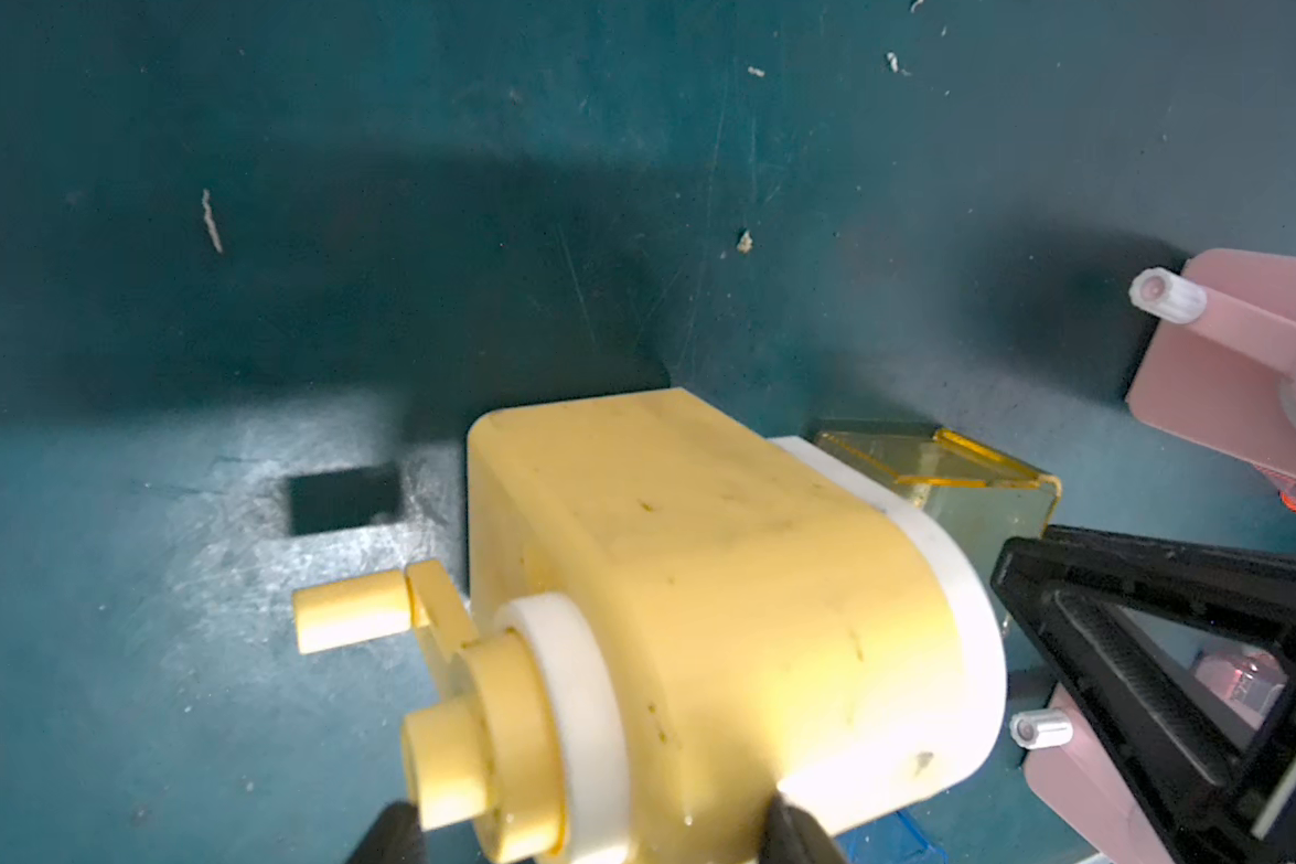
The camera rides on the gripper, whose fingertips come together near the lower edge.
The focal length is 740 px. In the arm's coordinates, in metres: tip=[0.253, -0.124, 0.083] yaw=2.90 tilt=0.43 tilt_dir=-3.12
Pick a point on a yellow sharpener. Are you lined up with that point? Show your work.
Yellow sharpener: at (695, 637)
Spot straight below the gripper: (597, 857)
Offset right in the picture: about 0.013 m
Offset up in the picture: about 0.028 m
Picture right, in the arm's axes = (cos(yaw), sin(yaw)) = (cos(2.90), sin(2.90)) = (-0.971, 0.239)
Picture up, in the arm's axes = (-sin(yaw), cos(yaw)) = (-0.239, -0.971)
Move = offset right * picture right + offset up * picture up = 0.013 * (-0.971, 0.239) + 0.028 * (-0.239, -0.971) = (-0.019, -0.024) m
Target = tip + move = (0.253, -0.124) + (-0.019, -0.024) = (0.234, -0.148) m
Length of the move = sqrt((-0.019)^2 + (-0.024)^2) = 0.031 m
Lined up (within 0.02 m)? 0.031 >= 0.02, so no
